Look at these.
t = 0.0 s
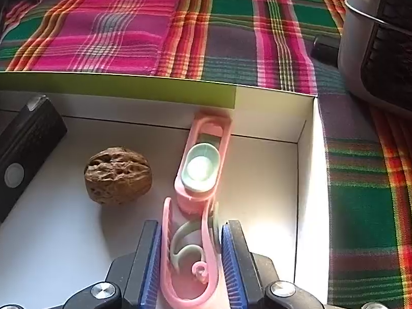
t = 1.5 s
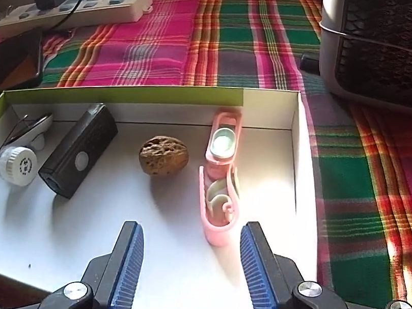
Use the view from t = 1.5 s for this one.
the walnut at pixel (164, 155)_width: 3.0 centimetres
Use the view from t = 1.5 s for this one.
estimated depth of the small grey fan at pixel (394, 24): 16.7 centimetres
